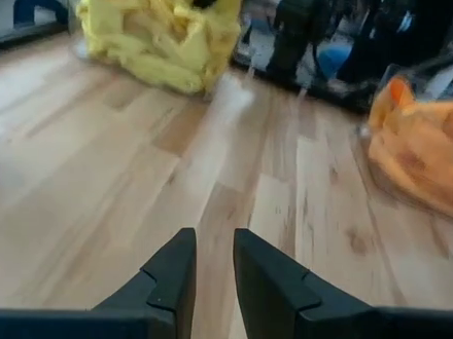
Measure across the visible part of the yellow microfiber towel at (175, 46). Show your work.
Physical span ~ 21.0 cm
Edge pixels: (88, 46), (234, 46)
Apparent span = 234 - 88 = 146 px
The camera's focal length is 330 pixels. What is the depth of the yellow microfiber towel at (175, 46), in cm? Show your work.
Depth = focal length * physical span / apparent span = 330 * 21.0 / 146 = 47.5 cm
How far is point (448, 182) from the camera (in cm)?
39.7
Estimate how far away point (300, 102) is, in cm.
61.8
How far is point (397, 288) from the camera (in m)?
0.295
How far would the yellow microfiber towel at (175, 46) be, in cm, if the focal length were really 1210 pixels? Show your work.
Depth = focal length * physical span / apparent span = 1210 * 21.0 / 146 = 174.0 cm
